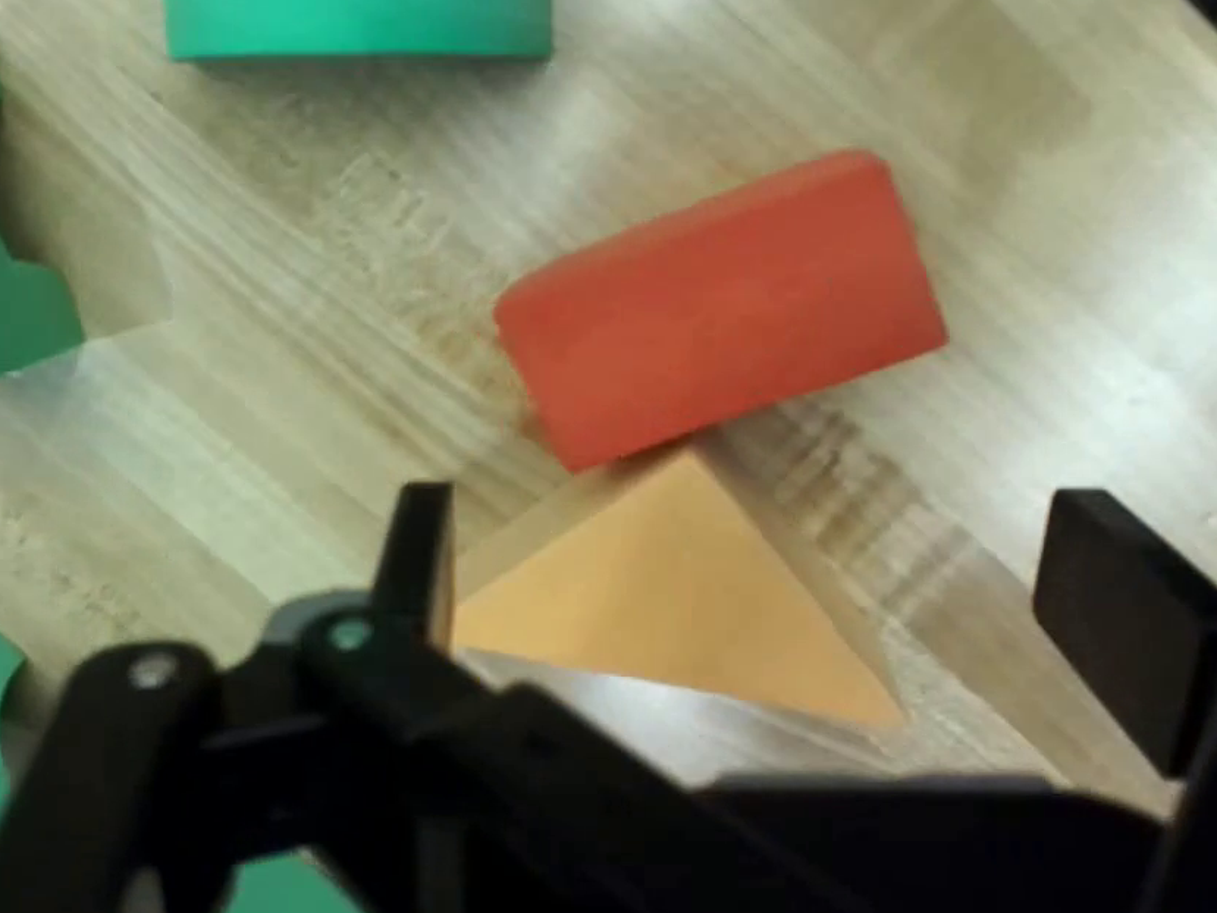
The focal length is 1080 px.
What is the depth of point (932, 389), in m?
0.23
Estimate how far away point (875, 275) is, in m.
0.19
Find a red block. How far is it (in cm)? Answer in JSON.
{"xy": [756, 298], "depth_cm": 19.5}
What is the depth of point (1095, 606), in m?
0.14
